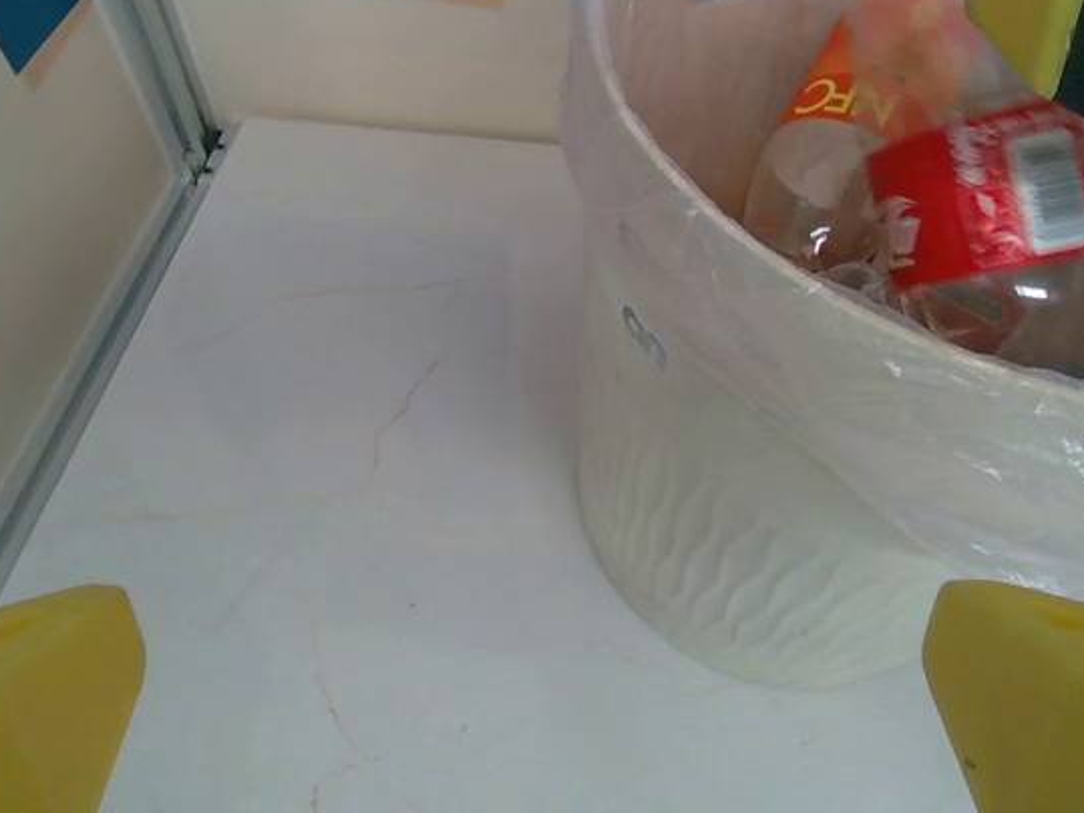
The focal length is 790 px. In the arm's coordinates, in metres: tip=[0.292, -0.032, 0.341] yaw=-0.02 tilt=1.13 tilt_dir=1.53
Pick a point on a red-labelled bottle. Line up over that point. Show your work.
Red-labelled bottle: at (992, 200)
Where the gripper would land: below the picture
Gap right in the picture ≈ 0.139 m
Gap up in the picture ≈ 0.143 m
Picture right, in the arm's axes = (cos(yaw), sin(yaw)) = (cos(-0.02), sin(-0.02)) = (1.000, -0.020)
Picture up, in the arm's axes = (-sin(yaw), cos(yaw)) = (0.020, 1.000)
Move = gap right × picture right + gap up × picture up = 0.139 × (1.000, -0.020) + 0.143 × (0.020, 1.000) = (0.142, 0.140) m
Target = tip + move = (0.292, -0.032) + (0.142, 0.140) = (0.434, 0.108) m
Distance to move = √(0.142² + 0.140²) = 0.199 m
Lined up before the move (within 0.02 m)? 0.199 ≥ 0.02, so no
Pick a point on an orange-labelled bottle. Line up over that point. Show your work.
Orange-labelled bottle: at (861, 69)
Where the gripper would land: below the picture
Gap right in the picture ≈ 0.129 m
Gap up in the picture ≈ 0.230 m
Picture right, in the arm's axes = (cos(yaw), sin(yaw)) = (cos(-0.02), sin(-0.02)) = (1.000, -0.020)
Picture up, in the arm's axes = (-sin(yaw), cos(yaw)) = (0.020, 1.000)
Move = gap right × picture right + gap up × picture up = 0.129 × (1.000, -0.020) + 0.230 × (0.020, 1.000) = (0.134, 0.227) m
Target = tip + move = (0.292, -0.032) + (0.134, 0.227) = (0.426, 0.195) m
Distance to move = √(0.134² + 0.227²) = 0.264 m
Lined up before the move (within 0.02 m)? 0.264 ≥ 0.02, so no
